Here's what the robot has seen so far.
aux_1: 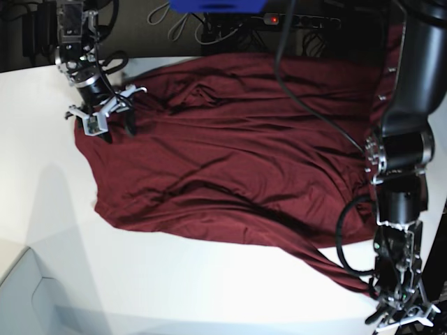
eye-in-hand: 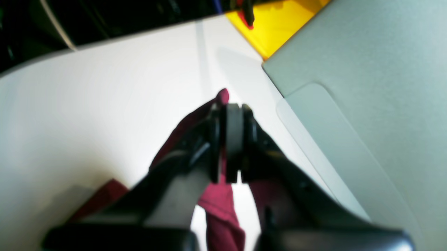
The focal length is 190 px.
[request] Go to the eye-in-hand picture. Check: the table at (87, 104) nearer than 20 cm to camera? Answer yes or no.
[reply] no
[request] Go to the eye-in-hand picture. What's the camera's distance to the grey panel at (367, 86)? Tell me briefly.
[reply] It's about 35.8 cm away.
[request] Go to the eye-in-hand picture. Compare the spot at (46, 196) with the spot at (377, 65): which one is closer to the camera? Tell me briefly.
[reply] The nearer one is the spot at (46, 196).
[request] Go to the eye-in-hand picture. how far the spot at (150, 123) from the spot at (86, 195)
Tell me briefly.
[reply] Best guess: 12.7 cm.
